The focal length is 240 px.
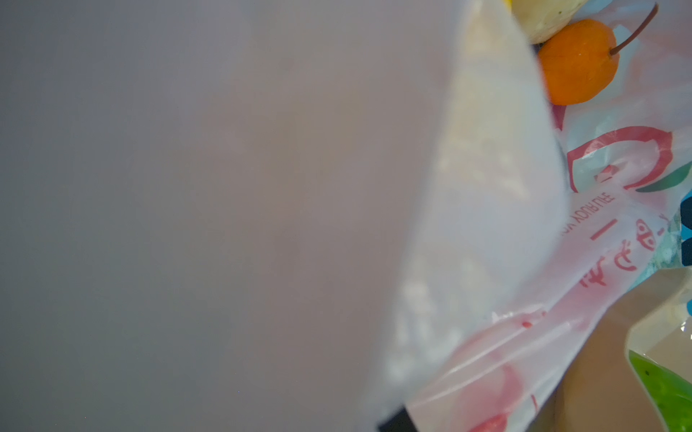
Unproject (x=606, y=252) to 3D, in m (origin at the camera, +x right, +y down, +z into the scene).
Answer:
(0.118, 0.023, 0.116)

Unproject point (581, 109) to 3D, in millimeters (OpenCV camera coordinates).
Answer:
(169, -65, 184)

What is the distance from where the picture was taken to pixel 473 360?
0.092 m

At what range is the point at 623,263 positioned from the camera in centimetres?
11.7

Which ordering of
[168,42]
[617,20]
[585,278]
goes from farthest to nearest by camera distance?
[617,20] > [585,278] > [168,42]

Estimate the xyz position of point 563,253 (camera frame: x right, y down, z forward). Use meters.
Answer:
(0.095, 0.023, 0.113)

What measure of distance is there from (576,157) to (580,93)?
0.140 ft

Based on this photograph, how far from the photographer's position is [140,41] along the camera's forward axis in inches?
2.96

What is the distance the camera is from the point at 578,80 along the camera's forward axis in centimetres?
17.2

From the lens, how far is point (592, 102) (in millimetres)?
181

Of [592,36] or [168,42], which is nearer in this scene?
[168,42]

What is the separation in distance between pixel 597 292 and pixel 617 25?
0.174 meters

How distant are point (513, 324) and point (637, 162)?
161mm

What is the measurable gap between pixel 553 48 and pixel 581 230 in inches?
5.24

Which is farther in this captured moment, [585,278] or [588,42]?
[588,42]

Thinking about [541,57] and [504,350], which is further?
[541,57]

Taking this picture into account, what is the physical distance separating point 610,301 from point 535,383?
5.4cm

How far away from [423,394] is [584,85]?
0.700 ft

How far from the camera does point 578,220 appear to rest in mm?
127

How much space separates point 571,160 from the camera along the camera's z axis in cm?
18.3

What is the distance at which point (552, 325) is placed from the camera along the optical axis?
0.101 meters

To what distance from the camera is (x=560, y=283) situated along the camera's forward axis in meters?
0.104

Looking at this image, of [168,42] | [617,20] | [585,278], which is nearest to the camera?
[168,42]
